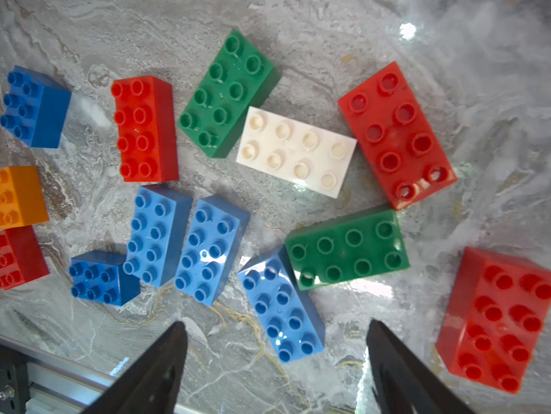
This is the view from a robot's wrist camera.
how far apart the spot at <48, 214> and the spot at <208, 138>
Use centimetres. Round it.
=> Approximately 19 centimetres
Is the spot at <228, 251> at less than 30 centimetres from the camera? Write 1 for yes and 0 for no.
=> 1
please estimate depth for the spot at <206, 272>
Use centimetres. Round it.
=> Approximately 16 centimetres
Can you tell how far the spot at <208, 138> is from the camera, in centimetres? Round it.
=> Approximately 14 centimetres
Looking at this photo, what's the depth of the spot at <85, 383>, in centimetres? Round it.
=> Approximately 24 centimetres
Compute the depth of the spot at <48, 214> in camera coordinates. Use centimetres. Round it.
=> Approximately 21 centimetres
